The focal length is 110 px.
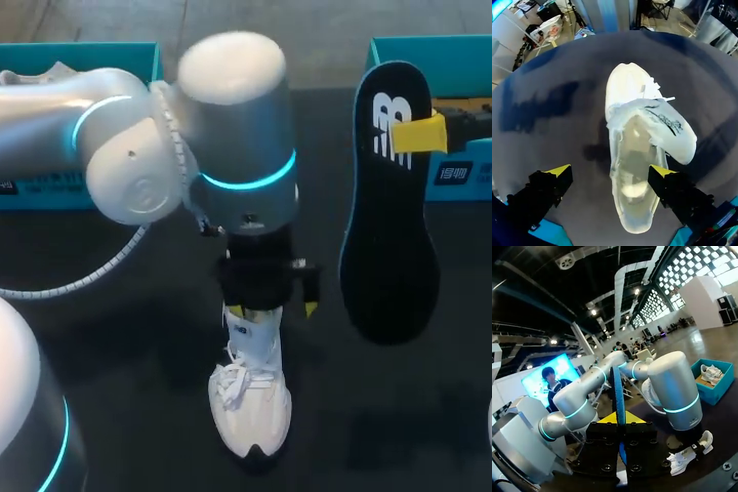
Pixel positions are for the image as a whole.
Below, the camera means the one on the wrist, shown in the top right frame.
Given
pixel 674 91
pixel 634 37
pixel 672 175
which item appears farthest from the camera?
pixel 634 37

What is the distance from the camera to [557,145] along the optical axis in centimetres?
23.5

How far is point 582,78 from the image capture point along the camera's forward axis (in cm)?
24.0

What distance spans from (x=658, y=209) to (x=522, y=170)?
442 millimetres

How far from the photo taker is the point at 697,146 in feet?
0.66

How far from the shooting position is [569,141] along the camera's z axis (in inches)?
9.17

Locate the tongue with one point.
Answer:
(665,125)

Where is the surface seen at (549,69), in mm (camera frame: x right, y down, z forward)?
(-196, -164, 256)

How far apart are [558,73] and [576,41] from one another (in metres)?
0.13

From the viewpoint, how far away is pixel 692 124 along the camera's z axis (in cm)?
20.6

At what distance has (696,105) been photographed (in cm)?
20.8

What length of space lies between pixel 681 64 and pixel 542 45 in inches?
85.07

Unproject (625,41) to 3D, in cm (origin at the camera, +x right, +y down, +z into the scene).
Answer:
(3.3, -22.7, 23.7)

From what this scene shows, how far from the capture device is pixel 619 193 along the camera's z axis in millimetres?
139

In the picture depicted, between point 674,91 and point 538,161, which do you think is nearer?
point 674,91

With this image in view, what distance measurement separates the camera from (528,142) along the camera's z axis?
248mm

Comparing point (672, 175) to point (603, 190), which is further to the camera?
point (603, 190)

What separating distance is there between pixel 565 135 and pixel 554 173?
17.8 cm
